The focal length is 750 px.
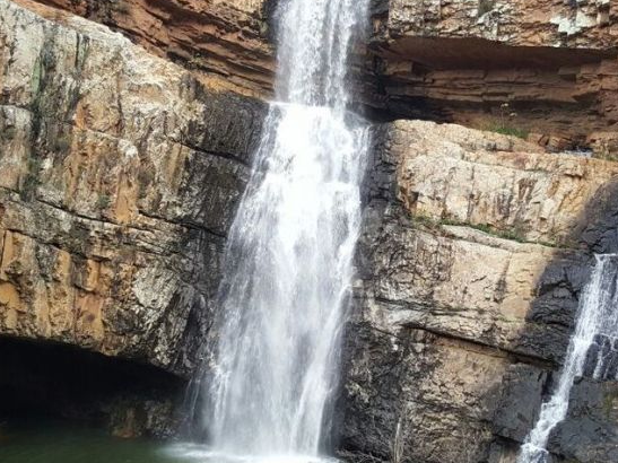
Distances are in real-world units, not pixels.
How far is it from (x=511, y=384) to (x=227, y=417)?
8270 millimetres

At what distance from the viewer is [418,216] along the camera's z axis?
2033 centimetres

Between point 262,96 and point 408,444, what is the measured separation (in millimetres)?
13623

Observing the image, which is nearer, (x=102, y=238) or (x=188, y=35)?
(x=102, y=238)

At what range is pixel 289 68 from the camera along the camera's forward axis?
26.4m

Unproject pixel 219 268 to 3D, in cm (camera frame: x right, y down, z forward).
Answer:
(-257, 107, 2217)

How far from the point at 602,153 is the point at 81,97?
1475cm

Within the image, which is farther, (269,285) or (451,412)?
(269,285)

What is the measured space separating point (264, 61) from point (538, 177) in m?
11.0

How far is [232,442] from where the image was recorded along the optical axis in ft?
69.6

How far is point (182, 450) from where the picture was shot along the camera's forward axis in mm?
20826

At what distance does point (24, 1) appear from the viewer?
72.2ft

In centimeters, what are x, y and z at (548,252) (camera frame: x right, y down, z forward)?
(612, 53, 1888)

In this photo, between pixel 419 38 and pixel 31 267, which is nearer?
pixel 31 267

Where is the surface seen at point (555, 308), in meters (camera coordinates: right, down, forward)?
(6.06, 1.90, 18.10)

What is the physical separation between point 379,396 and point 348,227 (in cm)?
522

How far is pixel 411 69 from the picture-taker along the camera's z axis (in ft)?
85.4

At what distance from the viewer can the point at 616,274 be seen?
17.8 metres

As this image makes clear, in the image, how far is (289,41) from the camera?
86.3 feet

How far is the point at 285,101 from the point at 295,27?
2.51 m

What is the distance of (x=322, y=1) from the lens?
26.2 metres
